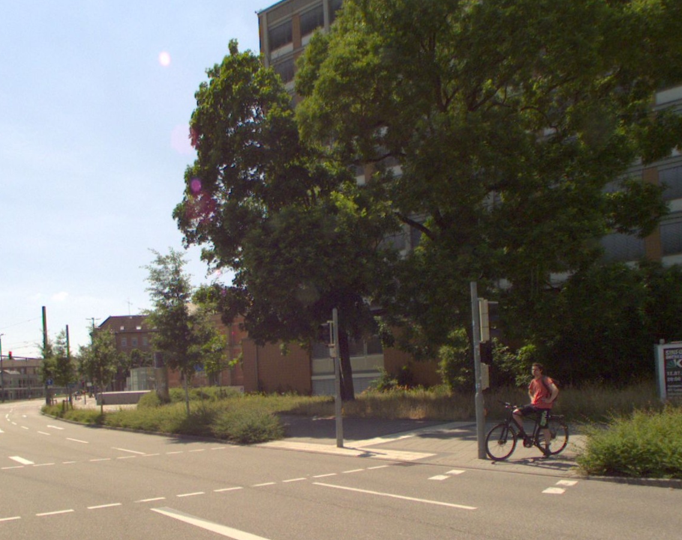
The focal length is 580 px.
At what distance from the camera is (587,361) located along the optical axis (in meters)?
25.5

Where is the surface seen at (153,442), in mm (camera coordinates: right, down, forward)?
(-6235, 5494, 17928)

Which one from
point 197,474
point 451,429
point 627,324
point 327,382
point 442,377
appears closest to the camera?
point 197,474

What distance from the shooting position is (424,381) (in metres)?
36.7

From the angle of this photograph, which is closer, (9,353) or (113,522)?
(113,522)

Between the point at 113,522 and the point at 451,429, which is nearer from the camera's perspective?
the point at 113,522

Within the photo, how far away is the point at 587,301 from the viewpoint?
20982 mm

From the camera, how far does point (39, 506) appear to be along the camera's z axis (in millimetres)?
7248

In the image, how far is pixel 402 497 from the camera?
26.5 ft

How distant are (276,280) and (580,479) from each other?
519 inches

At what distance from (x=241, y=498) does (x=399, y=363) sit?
30381 mm

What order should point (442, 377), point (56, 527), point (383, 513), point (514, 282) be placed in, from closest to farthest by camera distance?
point (56, 527), point (383, 513), point (514, 282), point (442, 377)

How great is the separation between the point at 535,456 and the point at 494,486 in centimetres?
322

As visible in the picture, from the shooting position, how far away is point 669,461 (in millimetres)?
8905

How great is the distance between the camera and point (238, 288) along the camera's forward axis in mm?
28183

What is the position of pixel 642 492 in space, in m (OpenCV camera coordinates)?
(4.01, 3.00, 8.25)

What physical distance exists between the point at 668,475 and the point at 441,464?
3684 mm

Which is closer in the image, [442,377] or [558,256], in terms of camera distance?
[558,256]

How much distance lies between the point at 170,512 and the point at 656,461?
7.13m

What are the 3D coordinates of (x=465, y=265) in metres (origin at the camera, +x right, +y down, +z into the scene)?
(3.85, -0.04, 20.41)

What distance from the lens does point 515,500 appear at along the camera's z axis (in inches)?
309

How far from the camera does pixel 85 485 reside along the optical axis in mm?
9037

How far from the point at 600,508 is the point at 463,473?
323 cm
